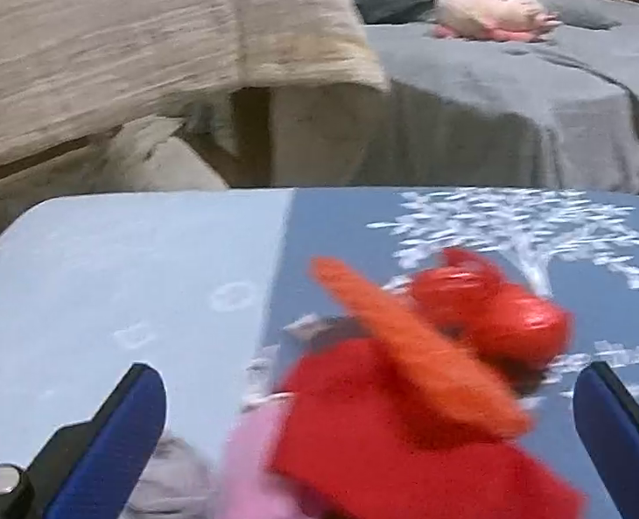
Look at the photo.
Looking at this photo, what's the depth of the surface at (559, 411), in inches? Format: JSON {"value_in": 9.3}
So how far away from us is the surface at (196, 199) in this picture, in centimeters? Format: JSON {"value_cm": 45.3}
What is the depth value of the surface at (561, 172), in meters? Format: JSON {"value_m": 0.830}
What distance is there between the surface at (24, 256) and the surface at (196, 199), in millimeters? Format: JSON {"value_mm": 158}
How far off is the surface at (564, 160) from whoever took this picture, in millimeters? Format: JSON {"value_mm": 831}
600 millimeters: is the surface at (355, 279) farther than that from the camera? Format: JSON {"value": false}
